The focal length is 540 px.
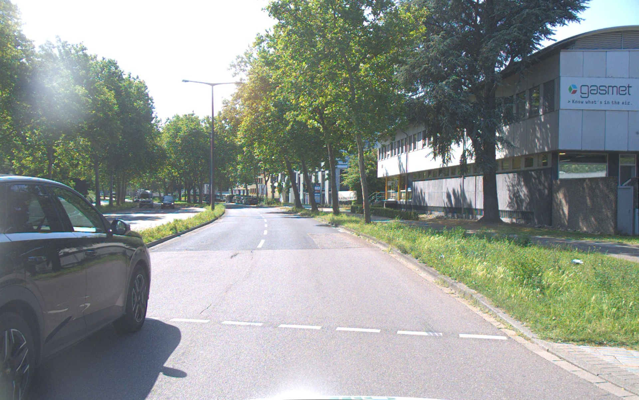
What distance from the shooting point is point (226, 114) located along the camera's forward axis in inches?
2343

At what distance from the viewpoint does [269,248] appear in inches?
616

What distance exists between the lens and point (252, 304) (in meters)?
7.58

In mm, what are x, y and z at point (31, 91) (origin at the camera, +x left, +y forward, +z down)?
(19144, 35081, -6543)

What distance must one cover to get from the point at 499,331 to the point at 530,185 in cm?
2612

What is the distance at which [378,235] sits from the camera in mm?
17613

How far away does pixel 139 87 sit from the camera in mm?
65794

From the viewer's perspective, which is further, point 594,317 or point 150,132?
point 150,132

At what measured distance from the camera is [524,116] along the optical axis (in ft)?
102

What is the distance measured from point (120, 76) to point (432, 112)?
5186 cm

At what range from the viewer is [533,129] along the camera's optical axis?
29084 mm

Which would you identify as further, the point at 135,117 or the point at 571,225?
the point at 135,117

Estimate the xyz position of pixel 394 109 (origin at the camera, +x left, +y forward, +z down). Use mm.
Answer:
(-3066, 23606, -3633)

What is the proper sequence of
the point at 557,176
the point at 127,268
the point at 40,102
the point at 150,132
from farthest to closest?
the point at 150,132 > the point at 40,102 > the point at 557,176 > the point at 127,268

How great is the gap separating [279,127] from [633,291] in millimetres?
45535

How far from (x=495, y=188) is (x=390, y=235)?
14.4 meters

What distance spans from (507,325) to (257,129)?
40.4m

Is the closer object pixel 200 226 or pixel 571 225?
pixel 571 225

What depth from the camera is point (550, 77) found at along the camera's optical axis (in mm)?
27360

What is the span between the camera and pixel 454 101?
24874mm

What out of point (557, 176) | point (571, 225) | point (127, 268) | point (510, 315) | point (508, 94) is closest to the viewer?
point (127, 268)

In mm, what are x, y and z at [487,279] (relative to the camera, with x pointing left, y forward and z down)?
(-2499, 8264, 1205)

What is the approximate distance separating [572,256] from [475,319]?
7.42 m
